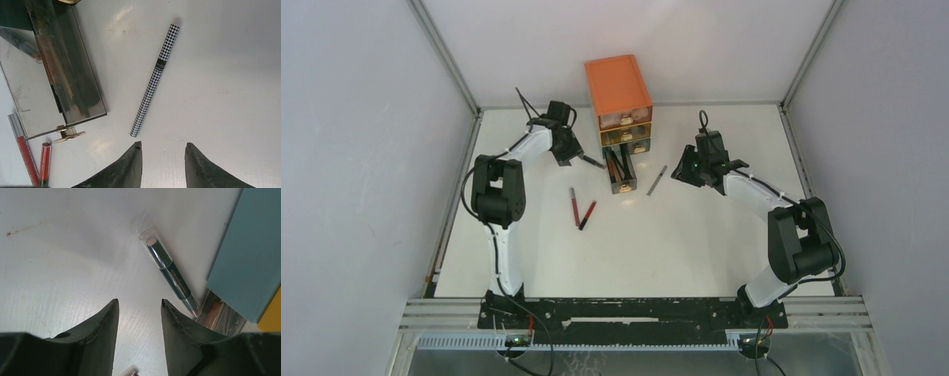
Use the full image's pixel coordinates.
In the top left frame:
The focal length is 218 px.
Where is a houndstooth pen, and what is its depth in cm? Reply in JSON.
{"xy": [154, 80], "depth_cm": 22.8}
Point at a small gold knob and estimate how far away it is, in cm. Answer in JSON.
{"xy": [69, 133], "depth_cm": 25.2}
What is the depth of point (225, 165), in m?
0.22
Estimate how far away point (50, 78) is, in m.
0.24
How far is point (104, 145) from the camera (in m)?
0.29
